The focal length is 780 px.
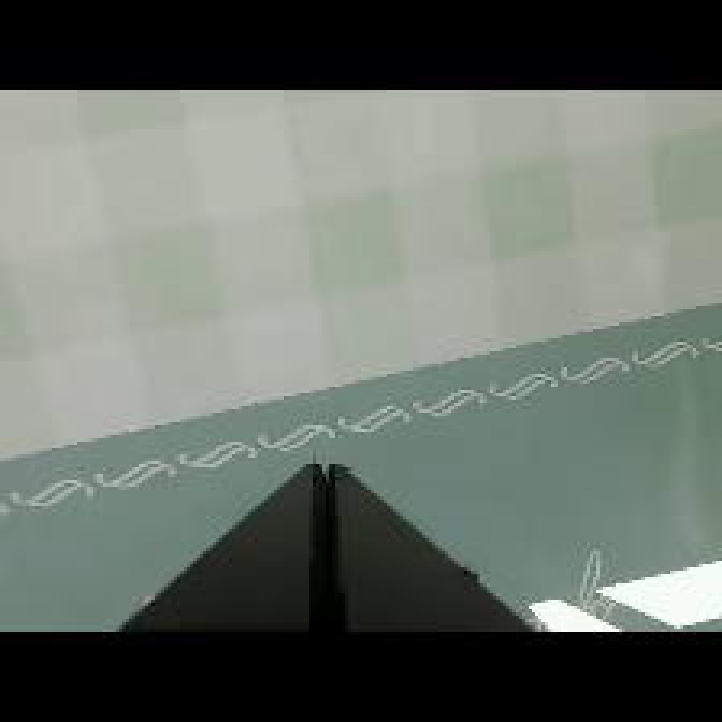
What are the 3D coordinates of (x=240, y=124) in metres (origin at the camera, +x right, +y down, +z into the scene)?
(-0.039, -0.102, 0.316)

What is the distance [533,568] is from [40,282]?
259mm

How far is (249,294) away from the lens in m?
0.329

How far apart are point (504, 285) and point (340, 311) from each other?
7.6 centimetres

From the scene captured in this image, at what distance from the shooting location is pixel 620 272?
1.170 feet

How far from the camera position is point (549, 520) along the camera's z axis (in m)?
0.371

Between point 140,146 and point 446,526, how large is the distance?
0.215 metres

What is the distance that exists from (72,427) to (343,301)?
0.126 metres

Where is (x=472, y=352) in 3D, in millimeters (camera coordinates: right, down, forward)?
(61, -9, 351)

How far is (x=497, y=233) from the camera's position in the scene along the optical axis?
34.3 centimetres

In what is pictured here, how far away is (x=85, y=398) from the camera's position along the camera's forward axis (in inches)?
12.76

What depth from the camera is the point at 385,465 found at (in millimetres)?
352

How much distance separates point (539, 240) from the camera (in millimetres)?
347

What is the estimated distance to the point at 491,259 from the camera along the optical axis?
0.345m

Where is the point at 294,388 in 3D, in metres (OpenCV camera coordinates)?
(-0.018, 0.007, 0.339)

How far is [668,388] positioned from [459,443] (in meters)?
0.106

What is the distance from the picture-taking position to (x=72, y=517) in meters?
0.331

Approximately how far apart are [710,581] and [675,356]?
0.120 m
